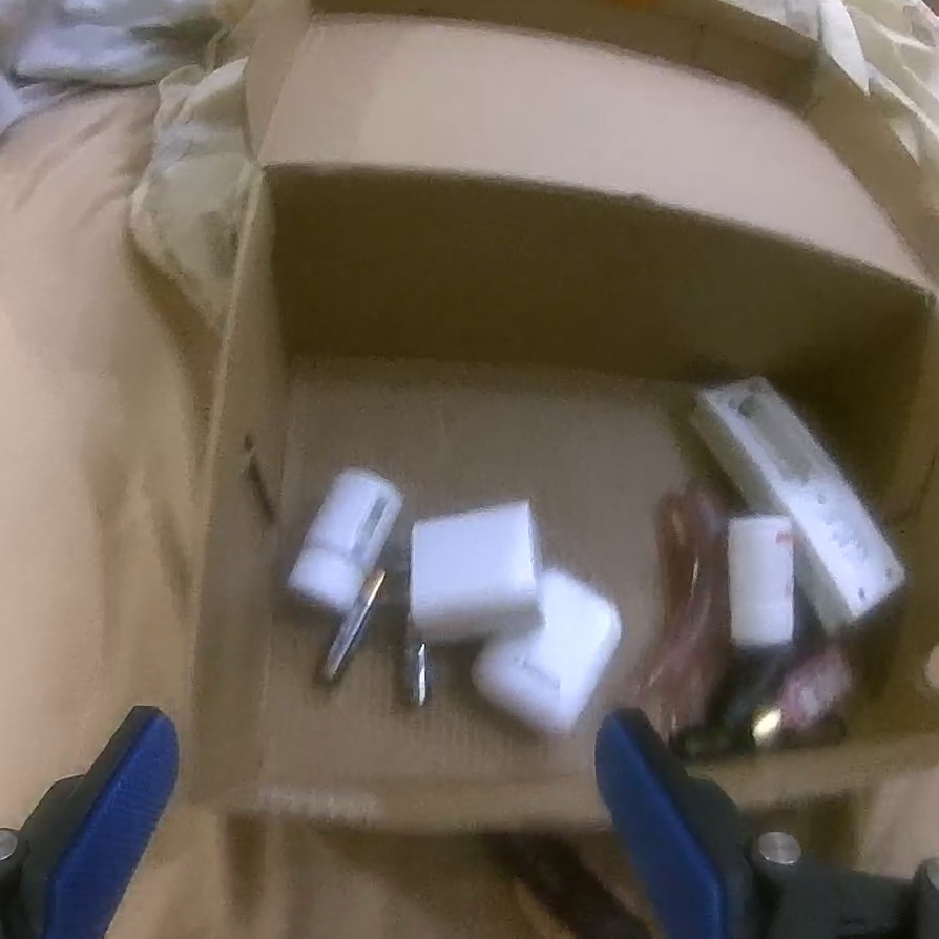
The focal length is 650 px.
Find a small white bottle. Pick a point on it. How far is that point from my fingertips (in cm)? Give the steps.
Where the fingertips would meet: at (385, 707), depth: about 13.1 cm
Small white bottle: at (355, 518), depth: about 22.7 cm
Forward = object depth - fingertip depth = 22.7 - 13.1 = 9.6 cm
Right of the fingertips: about -1.1 cm
Down from the fingertips: about -4.2 cm
Straight-line distance = sqrt(forward^2 + right^2 + down^2) = sqrt(9.6^2 + (-1.1)^2 + (-4.2)^2) = 10.5 cm
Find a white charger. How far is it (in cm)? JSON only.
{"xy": [542, 674], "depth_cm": 21.8}
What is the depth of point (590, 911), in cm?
18.1
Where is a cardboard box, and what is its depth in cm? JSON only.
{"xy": [548, 195], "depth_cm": 18.5}
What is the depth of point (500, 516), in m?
0.219
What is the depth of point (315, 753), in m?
0.223
